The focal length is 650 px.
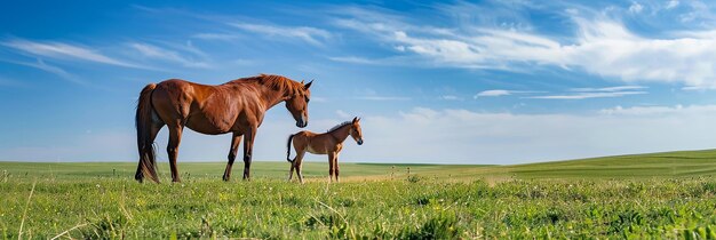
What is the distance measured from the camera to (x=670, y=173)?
2525cm

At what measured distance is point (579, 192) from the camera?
13.1 m

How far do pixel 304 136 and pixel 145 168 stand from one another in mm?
7009

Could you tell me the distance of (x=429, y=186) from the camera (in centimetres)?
1501

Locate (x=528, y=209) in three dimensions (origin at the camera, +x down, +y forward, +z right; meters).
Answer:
(1.24, 9.02, 2.37)

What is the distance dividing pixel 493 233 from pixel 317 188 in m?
8.38

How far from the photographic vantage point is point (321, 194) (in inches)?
497

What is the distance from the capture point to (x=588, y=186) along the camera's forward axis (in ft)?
46.2

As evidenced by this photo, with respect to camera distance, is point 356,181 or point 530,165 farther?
point 530,165

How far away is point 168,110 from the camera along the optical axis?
1556cm

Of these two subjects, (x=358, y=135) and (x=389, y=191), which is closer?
(x=389, y=191)

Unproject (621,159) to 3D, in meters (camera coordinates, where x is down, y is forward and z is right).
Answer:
(2.10, 34.62, 14.01)

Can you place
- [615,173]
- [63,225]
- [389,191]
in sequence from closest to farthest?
1. [63,225]
2. [389,191]
3. [615,173]

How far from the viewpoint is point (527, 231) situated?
19.7 ft

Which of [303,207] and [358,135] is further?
[358,135]

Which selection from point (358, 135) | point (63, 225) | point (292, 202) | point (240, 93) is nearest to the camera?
point (63, 225)

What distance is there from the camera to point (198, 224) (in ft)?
23.6

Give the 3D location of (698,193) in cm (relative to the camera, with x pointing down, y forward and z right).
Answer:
(149, 1315, 687)

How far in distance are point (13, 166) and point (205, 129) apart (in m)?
27.1

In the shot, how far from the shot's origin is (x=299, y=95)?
19.2 meters

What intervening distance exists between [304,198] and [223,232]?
17.3ft

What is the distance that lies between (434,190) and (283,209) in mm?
4837

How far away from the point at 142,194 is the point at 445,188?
20.8 ft
